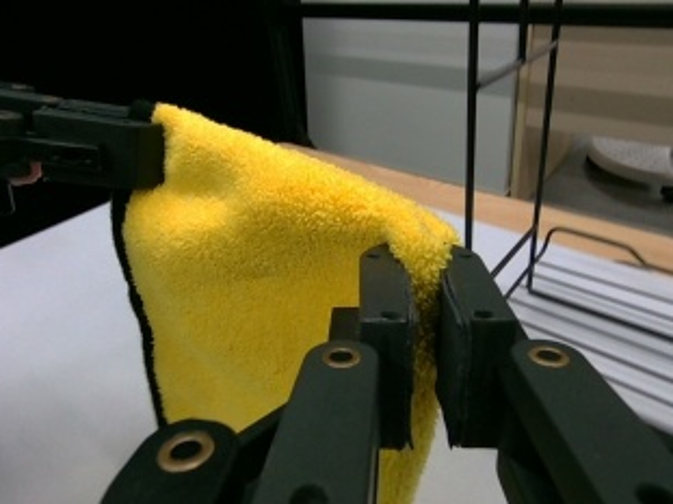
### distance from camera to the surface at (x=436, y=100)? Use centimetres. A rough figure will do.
Around 156 cm

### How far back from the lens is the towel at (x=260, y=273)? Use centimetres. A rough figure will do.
Around 15 cm

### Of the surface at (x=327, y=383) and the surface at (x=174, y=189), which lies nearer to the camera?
The surface at (x=327, y=383)

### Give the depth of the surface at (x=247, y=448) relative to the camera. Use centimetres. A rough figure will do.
Around 6 cm

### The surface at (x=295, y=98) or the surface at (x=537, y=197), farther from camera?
The surface at (x=295, y=98)

